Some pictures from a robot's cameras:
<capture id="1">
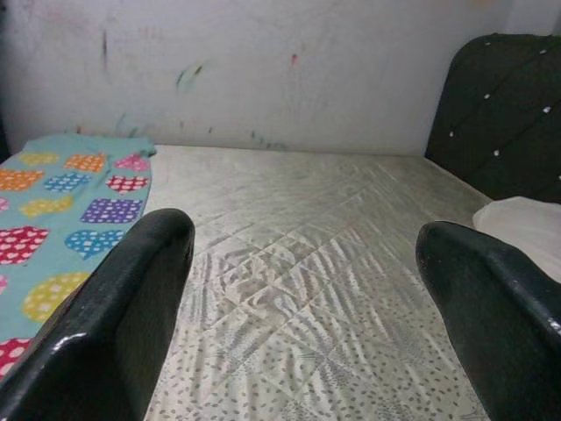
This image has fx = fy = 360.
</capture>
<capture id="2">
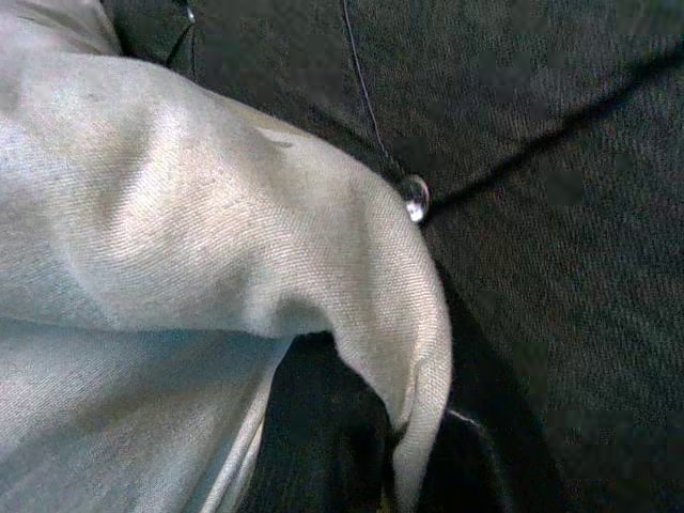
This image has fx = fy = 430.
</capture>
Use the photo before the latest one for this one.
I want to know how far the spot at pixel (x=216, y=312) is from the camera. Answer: around 0.633m
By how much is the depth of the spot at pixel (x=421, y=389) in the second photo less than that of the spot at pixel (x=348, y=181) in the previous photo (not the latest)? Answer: 1.214m
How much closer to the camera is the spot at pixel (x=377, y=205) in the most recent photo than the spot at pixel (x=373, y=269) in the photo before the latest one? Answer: 0.734m
